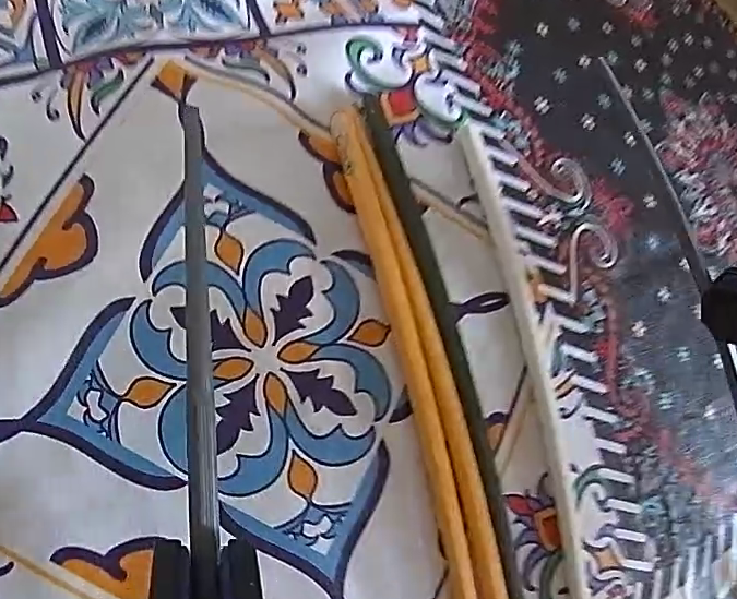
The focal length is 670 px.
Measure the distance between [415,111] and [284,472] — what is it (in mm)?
124

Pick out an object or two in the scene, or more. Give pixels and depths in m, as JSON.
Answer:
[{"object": "white stick", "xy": [529, 368], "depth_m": 0.200}, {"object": "dark green stick", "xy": [458, 374], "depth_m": 0.185}, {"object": "grey chopstick", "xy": [203, 346], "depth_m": 0.133}]

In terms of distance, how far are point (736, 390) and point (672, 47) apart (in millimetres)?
174

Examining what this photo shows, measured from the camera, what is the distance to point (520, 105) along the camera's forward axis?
23.8 cm

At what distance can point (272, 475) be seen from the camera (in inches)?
6.28

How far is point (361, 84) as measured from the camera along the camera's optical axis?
213 millimetres

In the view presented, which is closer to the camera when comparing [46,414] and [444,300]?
[46,414]

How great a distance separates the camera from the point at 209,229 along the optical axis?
0.576ft

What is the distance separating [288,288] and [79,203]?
0.060 metres

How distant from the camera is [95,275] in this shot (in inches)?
6.22

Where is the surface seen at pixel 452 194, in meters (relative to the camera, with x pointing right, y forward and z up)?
(0.027, 0.210, 0.033)

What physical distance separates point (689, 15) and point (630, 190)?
0.169 metres

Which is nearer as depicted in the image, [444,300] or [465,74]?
[444,300]

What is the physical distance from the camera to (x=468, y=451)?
178mm

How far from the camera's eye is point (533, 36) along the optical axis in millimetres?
258

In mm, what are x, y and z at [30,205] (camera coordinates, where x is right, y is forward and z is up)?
(-87, 159, 27)

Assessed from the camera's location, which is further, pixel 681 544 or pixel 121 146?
pixel 681 544

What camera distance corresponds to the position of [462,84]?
9.08 inches
